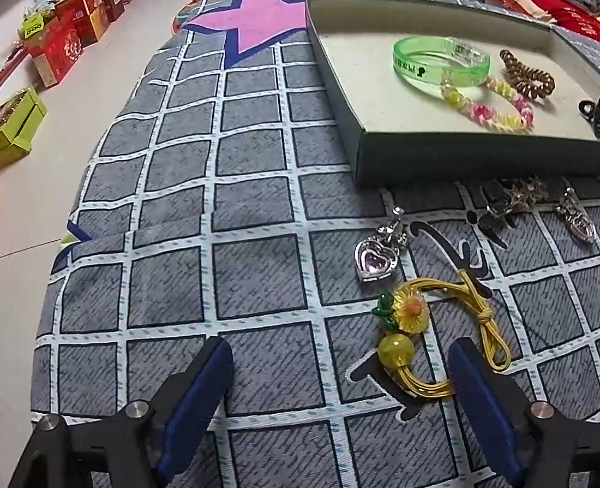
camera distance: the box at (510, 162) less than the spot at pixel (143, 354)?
No
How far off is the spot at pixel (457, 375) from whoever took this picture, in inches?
3.8 in
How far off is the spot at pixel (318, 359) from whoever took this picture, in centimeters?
12.2 cm
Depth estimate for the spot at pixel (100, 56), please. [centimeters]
154.7 cm
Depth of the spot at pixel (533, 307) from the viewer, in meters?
0.125 m
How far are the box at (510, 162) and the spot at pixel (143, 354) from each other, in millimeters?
202 mm
